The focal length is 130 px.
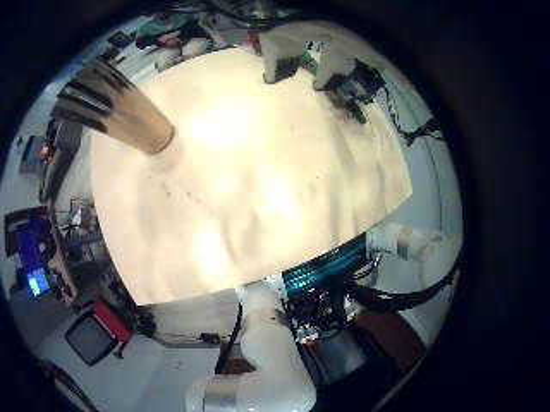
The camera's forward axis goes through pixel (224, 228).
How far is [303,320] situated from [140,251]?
622 mm

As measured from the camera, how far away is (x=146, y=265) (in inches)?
13.11

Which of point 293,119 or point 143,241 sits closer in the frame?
point 293,119

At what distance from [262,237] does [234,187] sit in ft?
0.419

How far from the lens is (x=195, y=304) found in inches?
47.49

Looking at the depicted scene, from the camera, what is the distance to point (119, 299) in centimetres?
118.9

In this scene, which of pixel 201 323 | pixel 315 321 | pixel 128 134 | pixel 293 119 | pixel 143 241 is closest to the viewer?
pixel 128 134

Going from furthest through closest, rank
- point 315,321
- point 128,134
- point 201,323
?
point 201,323 > point 315,321 > point 128,134

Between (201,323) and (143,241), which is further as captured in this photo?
(201,323)

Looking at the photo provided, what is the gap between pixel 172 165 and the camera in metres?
0.277

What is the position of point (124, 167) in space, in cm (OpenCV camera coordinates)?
(-29.7, -17.9, 28.8)

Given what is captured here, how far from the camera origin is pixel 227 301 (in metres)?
1.162

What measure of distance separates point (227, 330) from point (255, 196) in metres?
1.580

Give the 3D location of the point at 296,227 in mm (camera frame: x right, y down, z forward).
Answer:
(160, -3, 273)

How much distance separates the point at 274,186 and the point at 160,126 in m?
0.279

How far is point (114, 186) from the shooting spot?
300mm

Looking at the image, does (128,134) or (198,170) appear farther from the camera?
(198,170)

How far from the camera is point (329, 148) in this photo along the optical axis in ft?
0.754

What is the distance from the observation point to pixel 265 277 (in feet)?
0.991

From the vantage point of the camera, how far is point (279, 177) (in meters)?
0.259

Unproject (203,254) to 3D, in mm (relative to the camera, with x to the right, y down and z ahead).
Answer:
(-56, 65, 307)

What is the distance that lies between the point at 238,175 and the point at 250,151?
6.2cm

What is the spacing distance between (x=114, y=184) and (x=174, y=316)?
5.126ft
